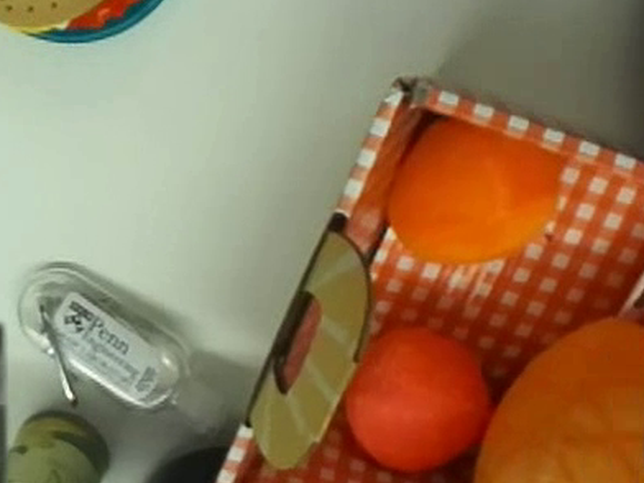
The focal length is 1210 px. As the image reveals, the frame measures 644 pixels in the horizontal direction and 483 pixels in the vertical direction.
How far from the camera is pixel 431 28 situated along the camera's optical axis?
45.9 centimetres

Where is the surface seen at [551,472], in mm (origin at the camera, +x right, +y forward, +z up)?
(74, 426, -77)

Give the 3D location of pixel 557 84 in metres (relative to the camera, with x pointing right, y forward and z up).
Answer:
(0.084, 0.464, 0.058)

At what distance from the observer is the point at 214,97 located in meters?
0.47

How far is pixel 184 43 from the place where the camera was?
46.7 cm

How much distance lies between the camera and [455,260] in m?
0.44

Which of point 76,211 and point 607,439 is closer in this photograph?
point 607,439

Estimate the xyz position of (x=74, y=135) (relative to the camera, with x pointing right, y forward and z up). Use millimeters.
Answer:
(-101, 485, 44)

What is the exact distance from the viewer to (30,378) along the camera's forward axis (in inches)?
20.96

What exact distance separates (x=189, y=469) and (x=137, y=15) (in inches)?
7.58

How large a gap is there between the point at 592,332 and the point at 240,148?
14.6 cm

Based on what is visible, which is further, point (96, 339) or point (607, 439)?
point (96, 339)

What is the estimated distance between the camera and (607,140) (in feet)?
1.54

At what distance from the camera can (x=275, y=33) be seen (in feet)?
1.52

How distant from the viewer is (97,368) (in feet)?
1.65

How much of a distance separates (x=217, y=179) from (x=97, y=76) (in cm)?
6.4

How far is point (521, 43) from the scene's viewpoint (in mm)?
459

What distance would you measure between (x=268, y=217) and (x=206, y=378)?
8.1 cm

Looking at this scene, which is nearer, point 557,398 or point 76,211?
point 557,398

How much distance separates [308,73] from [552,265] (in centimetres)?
11.8

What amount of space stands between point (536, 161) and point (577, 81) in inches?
1.92
